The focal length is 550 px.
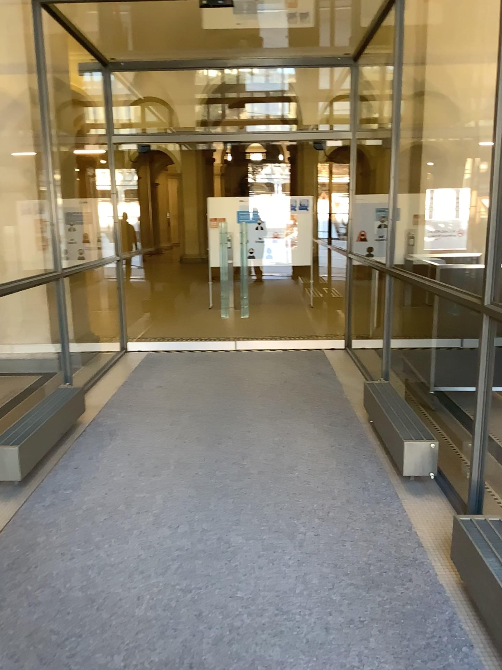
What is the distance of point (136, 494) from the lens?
125 inches

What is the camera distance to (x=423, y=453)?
10.4 ft

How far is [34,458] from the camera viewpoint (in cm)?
342

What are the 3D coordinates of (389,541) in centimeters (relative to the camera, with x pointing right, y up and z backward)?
(67, -103, -267)

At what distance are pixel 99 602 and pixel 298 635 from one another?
0.83 m

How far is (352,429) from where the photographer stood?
4121mm

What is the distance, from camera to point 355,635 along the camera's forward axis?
2094 millimetres

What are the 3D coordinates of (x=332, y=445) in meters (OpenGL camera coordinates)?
(0.57, -0.81, -3.84)

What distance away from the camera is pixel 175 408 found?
4.59 m

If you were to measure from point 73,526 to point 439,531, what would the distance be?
1.85 meters

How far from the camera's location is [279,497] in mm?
3133

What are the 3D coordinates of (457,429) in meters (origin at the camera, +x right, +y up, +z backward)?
(1.25, -0.61, -3.33)

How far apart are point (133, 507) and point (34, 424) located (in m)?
1.00

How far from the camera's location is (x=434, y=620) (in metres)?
2.16

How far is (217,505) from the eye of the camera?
306 cm

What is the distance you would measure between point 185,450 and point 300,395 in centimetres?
144

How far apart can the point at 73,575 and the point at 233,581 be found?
71 centimetres

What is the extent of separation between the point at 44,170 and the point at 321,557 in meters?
3.63
